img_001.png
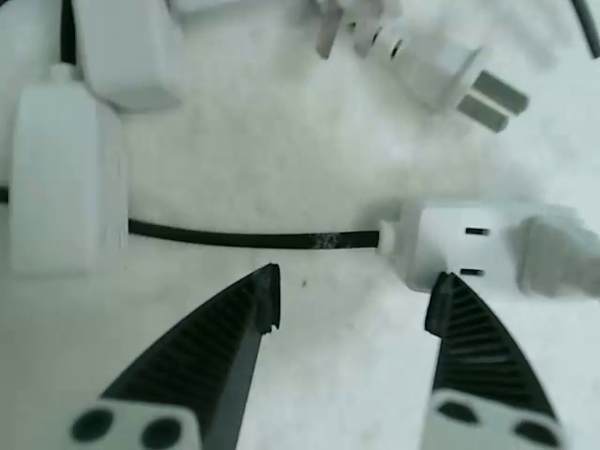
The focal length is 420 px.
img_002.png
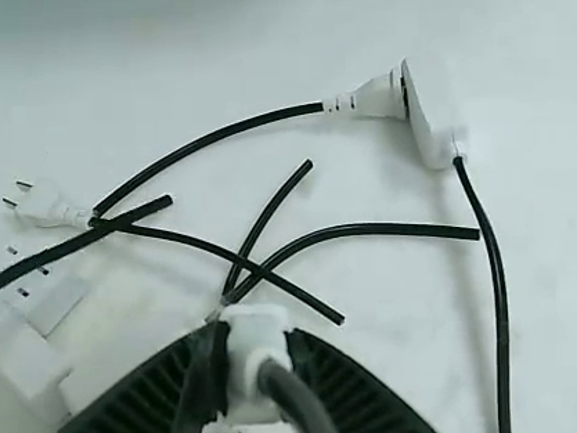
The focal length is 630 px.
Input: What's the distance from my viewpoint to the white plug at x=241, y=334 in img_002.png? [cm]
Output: 13 cm
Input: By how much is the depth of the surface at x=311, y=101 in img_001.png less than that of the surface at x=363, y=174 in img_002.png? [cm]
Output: 15 cm
